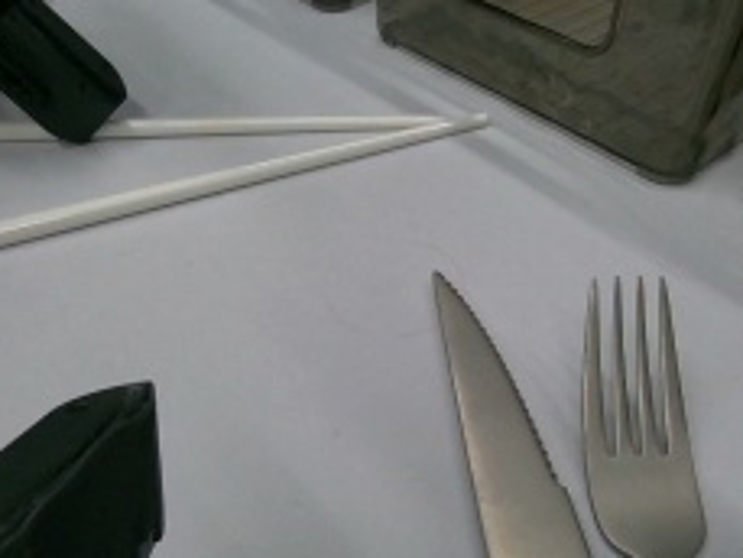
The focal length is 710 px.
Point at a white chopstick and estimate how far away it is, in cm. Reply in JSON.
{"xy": [209, 183], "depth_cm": 23.2}
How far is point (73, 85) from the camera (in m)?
0.235
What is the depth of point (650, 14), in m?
0.197
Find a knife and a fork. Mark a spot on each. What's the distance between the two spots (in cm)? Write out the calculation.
Knife: pixel (533, 540), depth ≈ 14.6 cm
Fork: pixel (640, 465), depth ≈ 15.6 cm
Offset across the image ≈ 2.9 cm
Depth offset = 15.6 - 14.6 = 1.0 cm
Distance = sqrt(offset across the image^2 + depth offset^2) = sqrt(2.9^2 + 1.0^2) = 3.1 cm
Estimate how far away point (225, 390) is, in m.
0.176
